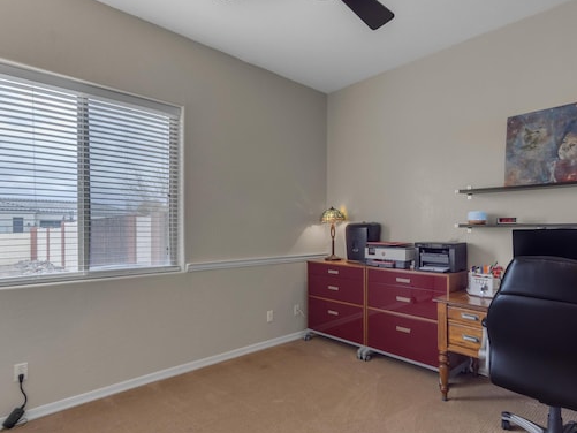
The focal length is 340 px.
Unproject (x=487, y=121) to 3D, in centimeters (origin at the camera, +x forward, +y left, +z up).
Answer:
(280, -166, 79)

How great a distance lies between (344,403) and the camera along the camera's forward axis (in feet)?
7.59

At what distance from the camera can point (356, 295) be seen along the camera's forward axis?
3.24 metres

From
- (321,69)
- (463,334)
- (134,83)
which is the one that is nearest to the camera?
(463,334)

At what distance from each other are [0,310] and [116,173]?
44.2 inches

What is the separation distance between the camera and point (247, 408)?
2.29 m

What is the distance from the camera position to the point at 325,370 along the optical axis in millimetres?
2858

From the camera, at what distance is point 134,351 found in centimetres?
265

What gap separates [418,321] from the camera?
273 centimetres

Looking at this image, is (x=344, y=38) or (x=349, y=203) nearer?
(x=344, y=38)

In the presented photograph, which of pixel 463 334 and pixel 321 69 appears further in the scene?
pixel 321 69

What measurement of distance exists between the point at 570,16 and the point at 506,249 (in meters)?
1.72

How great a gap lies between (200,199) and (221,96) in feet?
3.23

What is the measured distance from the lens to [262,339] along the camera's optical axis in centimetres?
341

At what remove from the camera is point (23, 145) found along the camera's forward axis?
228 centimetres

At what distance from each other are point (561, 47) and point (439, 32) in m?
0.88

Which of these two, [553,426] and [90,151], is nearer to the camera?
[553,426]

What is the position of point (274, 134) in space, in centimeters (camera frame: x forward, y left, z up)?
(360, 13, 85)

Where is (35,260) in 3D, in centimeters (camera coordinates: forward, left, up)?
(231, 164, -29)

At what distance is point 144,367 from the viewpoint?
269 cm

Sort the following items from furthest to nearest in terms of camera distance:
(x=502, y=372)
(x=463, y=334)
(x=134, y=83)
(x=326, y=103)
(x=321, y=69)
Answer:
(x=326, y=103)
(x=321, y=69)
(x=134, y=83)
(x=463, y=334)
(x=502, y=372)

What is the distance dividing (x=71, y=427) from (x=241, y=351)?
1417mm

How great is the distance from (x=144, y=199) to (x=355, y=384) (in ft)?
7.19
